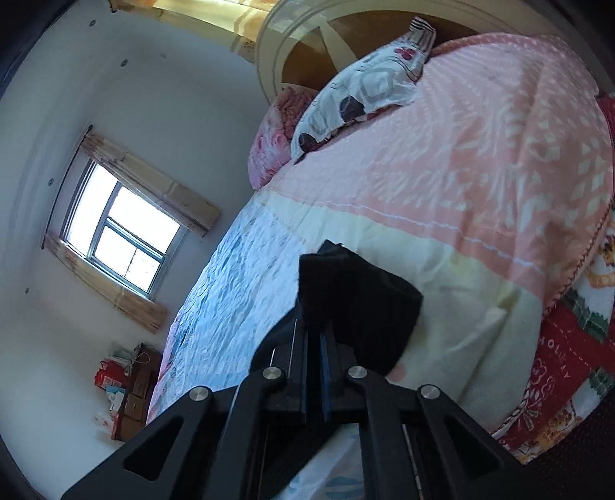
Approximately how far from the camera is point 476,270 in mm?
92

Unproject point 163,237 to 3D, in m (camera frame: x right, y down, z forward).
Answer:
(-1.560, -0.287, 2.149)

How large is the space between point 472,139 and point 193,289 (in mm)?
1595

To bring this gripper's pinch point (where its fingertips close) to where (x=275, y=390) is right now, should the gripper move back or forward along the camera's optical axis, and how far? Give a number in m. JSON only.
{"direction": "back", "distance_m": 0.057}

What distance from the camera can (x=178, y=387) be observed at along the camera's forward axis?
2.039 ft

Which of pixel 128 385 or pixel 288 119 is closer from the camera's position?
pixel 288 119

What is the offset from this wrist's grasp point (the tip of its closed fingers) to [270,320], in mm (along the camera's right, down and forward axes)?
(-56, 41, 188)

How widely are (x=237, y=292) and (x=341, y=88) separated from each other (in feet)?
1.878

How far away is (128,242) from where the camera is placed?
201.5cm

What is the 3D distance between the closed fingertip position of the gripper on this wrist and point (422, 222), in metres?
0.100

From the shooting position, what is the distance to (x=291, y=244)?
44.0cm

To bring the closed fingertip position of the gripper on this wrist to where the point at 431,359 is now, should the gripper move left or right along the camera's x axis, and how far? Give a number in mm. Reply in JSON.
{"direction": "right", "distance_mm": 57}

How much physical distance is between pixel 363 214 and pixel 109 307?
303.3cm

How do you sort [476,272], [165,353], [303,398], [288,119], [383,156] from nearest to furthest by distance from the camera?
[303,398], [476,272], [383,156], [288,119], [165,353]

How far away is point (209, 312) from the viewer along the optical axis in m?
0.705

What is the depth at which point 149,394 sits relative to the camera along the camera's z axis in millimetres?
1738

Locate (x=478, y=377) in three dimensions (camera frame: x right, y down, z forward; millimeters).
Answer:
(72, 48, 73)

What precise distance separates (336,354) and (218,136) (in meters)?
2.471

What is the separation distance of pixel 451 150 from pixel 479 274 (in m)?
0.112

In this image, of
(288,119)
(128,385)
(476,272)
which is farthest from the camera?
(128,385)

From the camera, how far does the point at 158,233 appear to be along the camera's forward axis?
2.121 metres

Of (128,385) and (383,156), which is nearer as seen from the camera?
(383,156)

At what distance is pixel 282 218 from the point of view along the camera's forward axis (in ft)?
1.945

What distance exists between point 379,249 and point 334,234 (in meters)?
0.104

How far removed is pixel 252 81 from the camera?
1.261 m

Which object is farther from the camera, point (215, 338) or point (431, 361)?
point (215, 338)

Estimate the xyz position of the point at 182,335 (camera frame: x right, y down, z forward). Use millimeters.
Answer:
(-587, 328, 940)
